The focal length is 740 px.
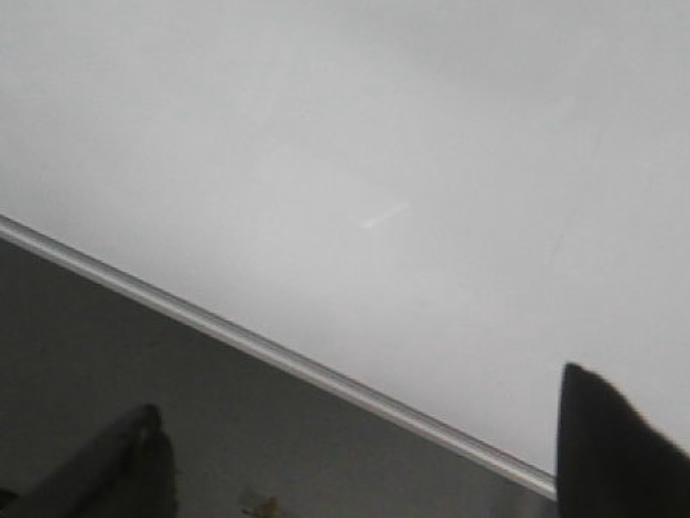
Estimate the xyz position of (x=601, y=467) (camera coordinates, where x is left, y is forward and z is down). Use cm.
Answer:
(-3.4, 9.8, 2.7)

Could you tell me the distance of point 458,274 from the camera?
1.254 feet

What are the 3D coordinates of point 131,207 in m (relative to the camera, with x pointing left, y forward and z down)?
(0.122, 0.428, -0.030)

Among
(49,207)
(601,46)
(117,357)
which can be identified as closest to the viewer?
(601,46)

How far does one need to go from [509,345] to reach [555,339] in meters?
0.024

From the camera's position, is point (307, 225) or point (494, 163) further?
point (307, 225)

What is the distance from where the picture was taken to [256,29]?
34.7cm

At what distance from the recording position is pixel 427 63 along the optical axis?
1.068ft

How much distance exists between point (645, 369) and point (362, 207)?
164mm

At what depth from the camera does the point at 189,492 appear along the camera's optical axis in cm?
99.3

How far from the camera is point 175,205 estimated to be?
1.372 ft

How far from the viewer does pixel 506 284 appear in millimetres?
377

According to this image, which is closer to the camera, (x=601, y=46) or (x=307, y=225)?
(x=601, y=46)

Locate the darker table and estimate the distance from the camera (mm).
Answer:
(28,342), 1005 mm

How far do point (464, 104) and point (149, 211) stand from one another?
0.195 m

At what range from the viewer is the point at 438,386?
423mm

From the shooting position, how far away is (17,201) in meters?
0.454

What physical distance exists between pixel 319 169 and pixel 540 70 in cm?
12.0
